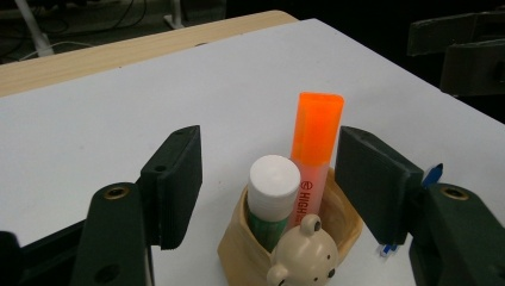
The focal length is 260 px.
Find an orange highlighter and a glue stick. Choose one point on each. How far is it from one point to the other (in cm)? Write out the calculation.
Orange highlighter: pixel (319, 105), depth ≈ 13.6 cm
Glue stick: pixel (274, 174), depth ≈ 12.6 cm
Difference in the image plane ≈ 4.3 cm
Depth difference = 13.6 - 12.6 = 1.0 cm
Straight-line distance = sqrt(difference in the image plane^2 + depth difference^2) = sqrt(4.3^2 + 1.0^2) = 4.4 cm
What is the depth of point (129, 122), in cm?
27.2
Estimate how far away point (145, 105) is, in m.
0.291
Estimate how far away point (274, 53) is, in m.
0.409
